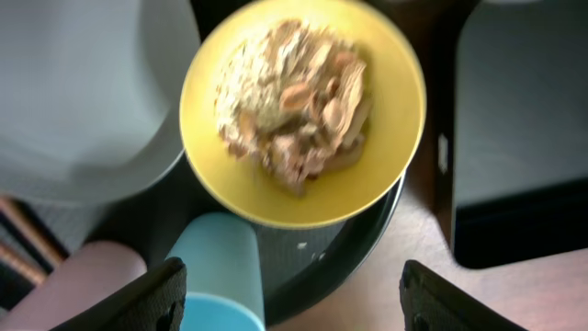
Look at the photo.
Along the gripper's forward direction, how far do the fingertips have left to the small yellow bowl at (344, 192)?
Approx. 9.6cm.
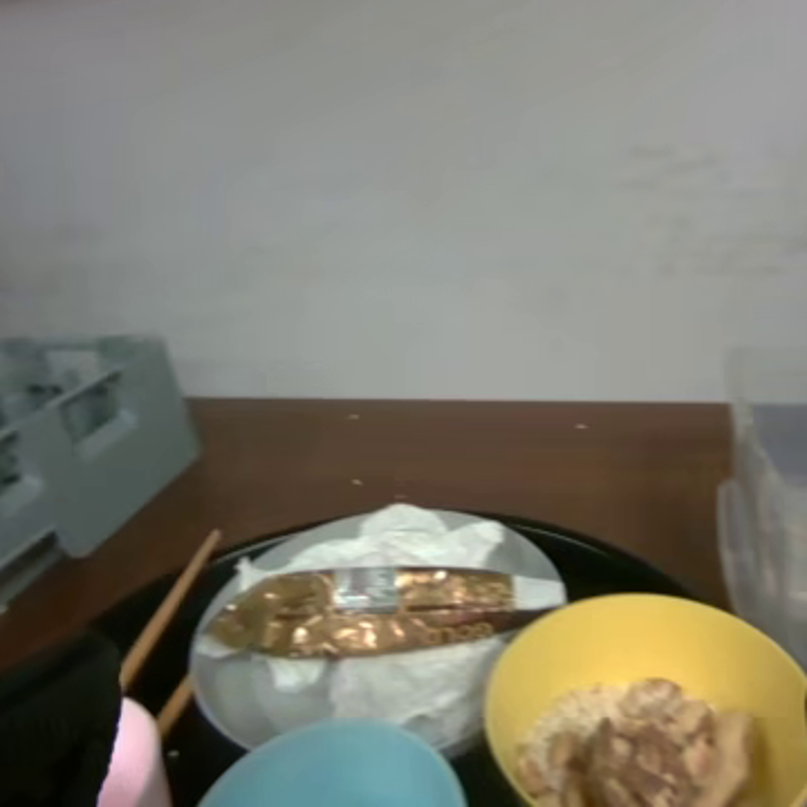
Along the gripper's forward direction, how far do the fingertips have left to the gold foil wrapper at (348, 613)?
Approx. 20.2cm.
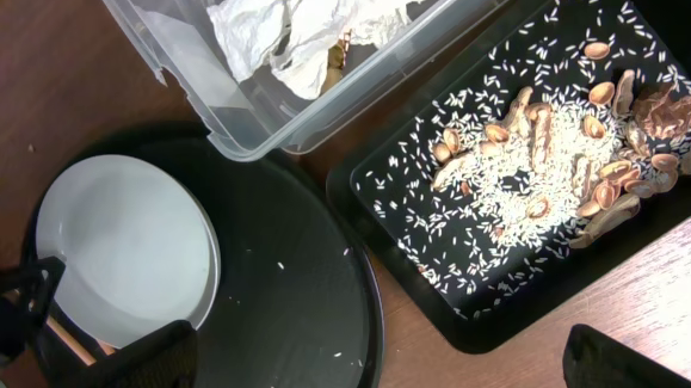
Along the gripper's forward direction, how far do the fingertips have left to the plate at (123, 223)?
Approx. 25.2cm.
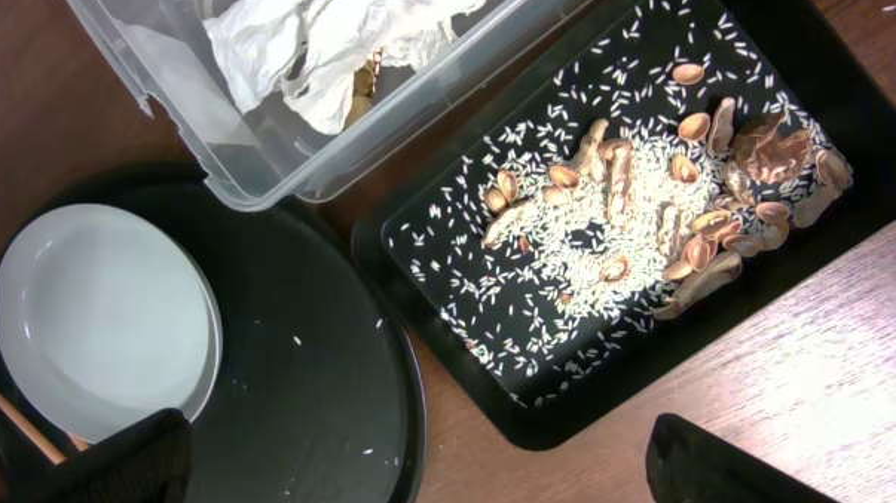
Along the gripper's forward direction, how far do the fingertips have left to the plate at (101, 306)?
Approx. 24.8cm.
